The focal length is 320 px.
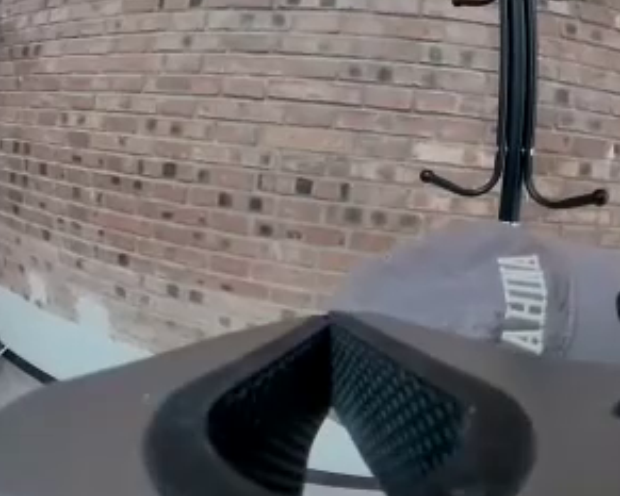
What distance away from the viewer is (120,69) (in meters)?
0.773

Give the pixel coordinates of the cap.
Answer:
[499, 288]

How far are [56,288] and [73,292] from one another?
97mm

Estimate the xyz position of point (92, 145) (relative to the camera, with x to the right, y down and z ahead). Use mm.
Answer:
(-683, -280, 864)

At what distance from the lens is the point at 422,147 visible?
2.356ft

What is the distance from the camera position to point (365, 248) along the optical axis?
821 mm

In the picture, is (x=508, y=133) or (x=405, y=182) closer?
(x=508, y=133)

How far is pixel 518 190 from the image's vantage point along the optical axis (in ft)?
1.437

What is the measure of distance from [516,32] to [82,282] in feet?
4.522

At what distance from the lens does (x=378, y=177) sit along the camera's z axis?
2.490 ft

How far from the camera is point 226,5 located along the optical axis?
67.1 centimetres

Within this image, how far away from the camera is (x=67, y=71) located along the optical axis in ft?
2.637

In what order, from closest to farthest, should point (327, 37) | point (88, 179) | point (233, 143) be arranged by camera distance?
point (327, 37) < point (233, 143) < point (88, 179)

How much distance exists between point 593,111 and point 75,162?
153.8 cm

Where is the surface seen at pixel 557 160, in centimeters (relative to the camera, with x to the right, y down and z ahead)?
(63.2, -18.8, 66.9)

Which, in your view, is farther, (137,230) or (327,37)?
(137,230)

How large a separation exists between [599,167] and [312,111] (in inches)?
31.09

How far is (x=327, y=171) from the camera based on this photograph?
0.774 meters

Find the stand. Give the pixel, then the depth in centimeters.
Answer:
[508,15], 34.7 centimeters
